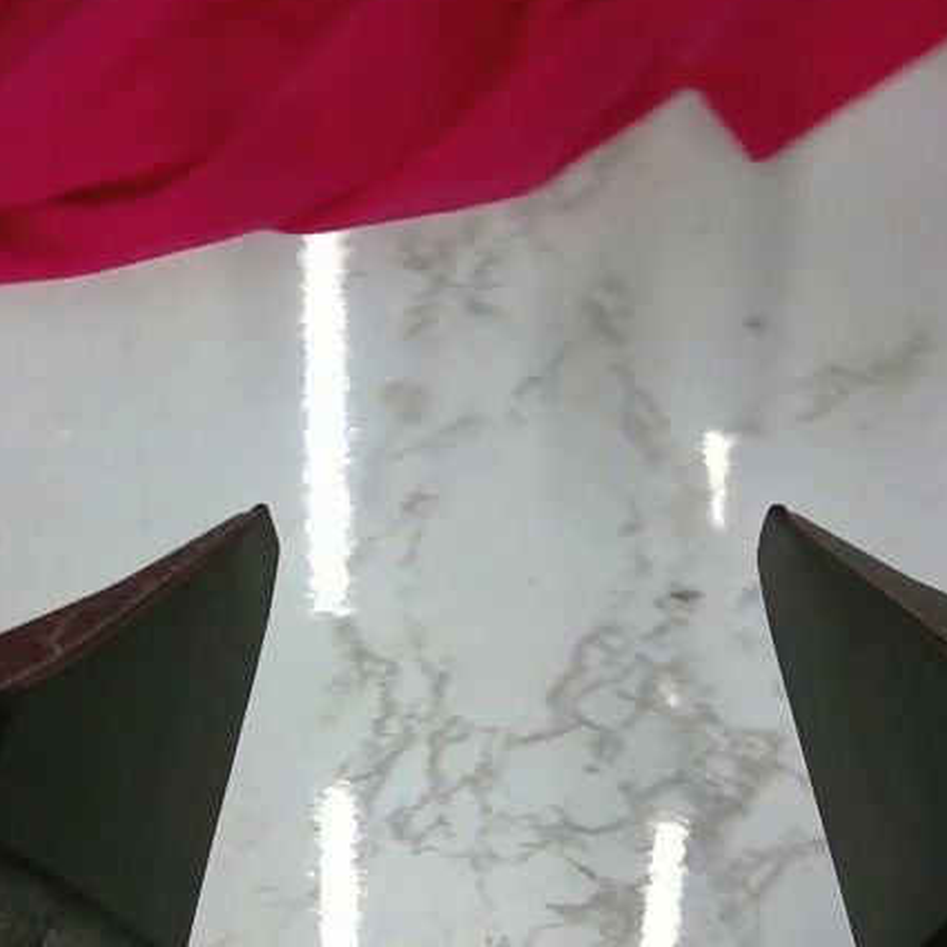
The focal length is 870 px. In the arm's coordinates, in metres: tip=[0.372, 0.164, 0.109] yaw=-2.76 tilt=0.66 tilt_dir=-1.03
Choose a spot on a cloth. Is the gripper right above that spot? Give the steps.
Cloth: at (79, 76)
Where the gripper would land: (557, 415)
Gap right in the picture ≈ -0.108 m
Gap up in the picture ≈ 0.086 m
Picture right, in the arm's axes = (cos(yaw), sin(yaw)) = (cos(-2.76), sin(-2.76)) = (-0.928, -0.372)
Picture up, in the arm's axes = (-sin(yaw), cos(yaw)) = (0.372, -0.928)
Move = gap right × picture right + gap up × picture up = -0.108 × (-0.928, -0.372) + 0.086 × (0.372, -0.928) = (0.132, -0.040) m
Goal = tip + move = (0.372, 0.164) + (0.132, -0.040) = (0.504, 0.124) m
Distance to move = √(0.132² + (-0.040)²) = 0.138 m
Lined up (within 0.02 m)? 0.138 ≥ 0.02, so no
